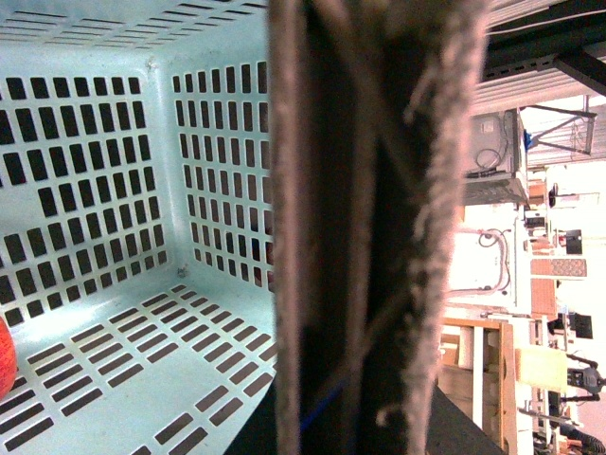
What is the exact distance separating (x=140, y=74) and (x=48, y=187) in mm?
112

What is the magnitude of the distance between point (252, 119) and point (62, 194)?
0.499ft

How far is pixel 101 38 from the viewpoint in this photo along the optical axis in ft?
0.781

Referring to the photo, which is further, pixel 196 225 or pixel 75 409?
pixel 196 225

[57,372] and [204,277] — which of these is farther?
[204,277]

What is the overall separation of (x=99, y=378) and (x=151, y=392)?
0.040 metres

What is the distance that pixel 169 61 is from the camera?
0.953ft

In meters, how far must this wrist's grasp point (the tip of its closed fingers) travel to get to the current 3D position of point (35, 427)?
0.237

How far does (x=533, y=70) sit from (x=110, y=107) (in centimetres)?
73.4

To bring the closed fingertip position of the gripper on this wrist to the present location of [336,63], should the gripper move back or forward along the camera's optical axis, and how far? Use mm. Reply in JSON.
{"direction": "back", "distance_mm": 44}

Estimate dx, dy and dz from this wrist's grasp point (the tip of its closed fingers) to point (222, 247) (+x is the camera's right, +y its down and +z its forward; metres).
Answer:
(-0.080, -0.007, 0.234)

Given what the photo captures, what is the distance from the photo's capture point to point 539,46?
665 millimetres

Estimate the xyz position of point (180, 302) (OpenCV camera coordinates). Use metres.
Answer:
(-0.111, 0.064, 0.342)

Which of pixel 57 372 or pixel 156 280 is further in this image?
pixel 156 280

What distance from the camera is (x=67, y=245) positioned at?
0.956 ft

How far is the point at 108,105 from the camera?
11.31 inches

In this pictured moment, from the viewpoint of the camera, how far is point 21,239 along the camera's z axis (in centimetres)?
26.8

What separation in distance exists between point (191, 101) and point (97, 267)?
15.8cm

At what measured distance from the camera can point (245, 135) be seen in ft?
0.926

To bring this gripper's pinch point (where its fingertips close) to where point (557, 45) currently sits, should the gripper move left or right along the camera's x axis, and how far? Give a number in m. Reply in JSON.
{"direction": "right", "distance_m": 0.434}

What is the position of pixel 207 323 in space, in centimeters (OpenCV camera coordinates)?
(-8.1, 7.8, 32.3)

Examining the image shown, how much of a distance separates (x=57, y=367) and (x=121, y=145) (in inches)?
6.84

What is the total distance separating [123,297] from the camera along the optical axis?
1.098 feet

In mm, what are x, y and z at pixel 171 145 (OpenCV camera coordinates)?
(-113, -75, 326)

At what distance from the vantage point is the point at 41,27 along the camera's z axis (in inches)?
8.12
